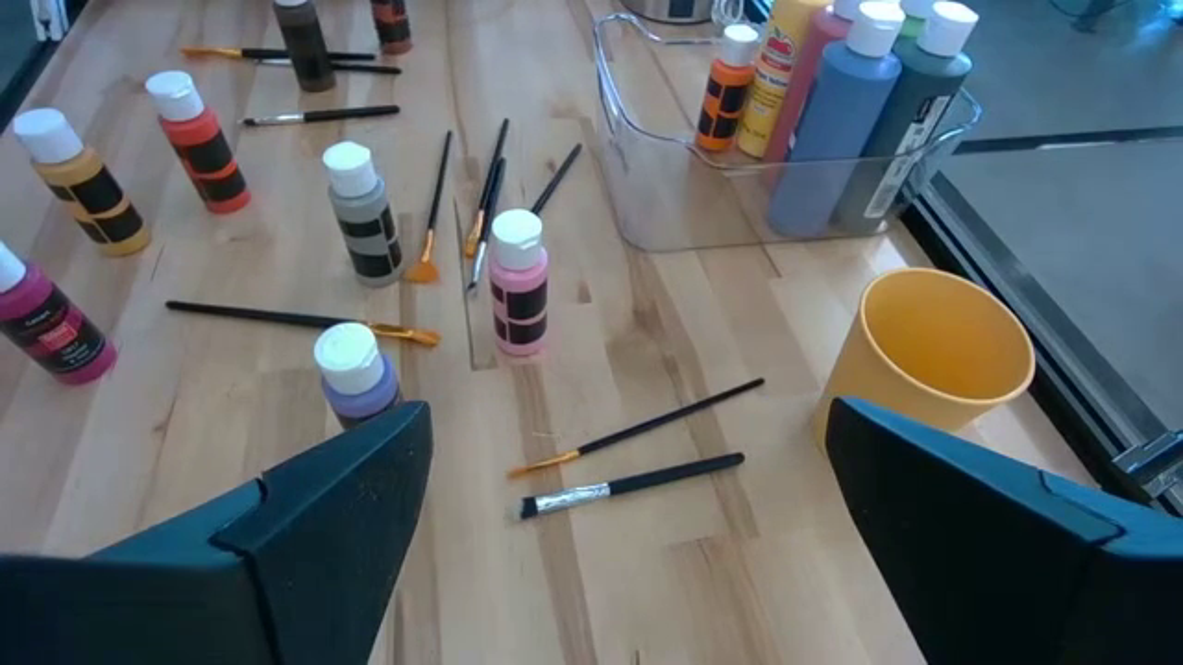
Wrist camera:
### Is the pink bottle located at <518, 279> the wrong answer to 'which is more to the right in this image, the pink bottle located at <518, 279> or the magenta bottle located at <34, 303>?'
no

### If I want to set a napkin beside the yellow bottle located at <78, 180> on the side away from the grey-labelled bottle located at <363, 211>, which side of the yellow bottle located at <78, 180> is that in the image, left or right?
left

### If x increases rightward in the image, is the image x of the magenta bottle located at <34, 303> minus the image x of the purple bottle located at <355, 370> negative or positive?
negative

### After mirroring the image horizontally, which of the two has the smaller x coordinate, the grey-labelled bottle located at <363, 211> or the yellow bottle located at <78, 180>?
the grey-labelled bottle

